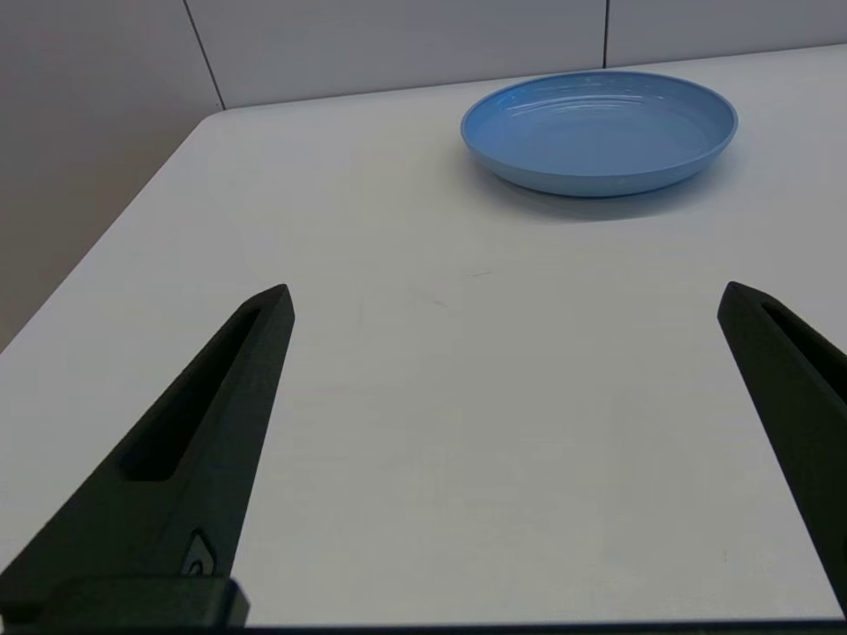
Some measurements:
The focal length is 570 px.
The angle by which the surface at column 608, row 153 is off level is 1°.
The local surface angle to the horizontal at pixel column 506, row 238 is 0°.
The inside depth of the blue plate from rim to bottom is 0.02 meters.
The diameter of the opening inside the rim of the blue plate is 0.19 meters.
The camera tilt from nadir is 51°.
